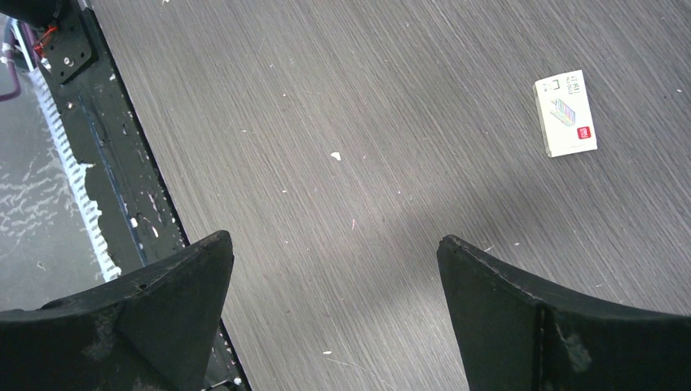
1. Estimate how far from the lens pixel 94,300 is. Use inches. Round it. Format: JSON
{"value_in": 3}
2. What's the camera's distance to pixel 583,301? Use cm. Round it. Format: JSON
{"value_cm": 8}
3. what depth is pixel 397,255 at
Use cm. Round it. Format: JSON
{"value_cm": 31}
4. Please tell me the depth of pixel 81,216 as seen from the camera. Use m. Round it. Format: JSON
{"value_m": 0.43}
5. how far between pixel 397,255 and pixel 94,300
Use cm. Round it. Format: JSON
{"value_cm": 26}
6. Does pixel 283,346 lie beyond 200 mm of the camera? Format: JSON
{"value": true}
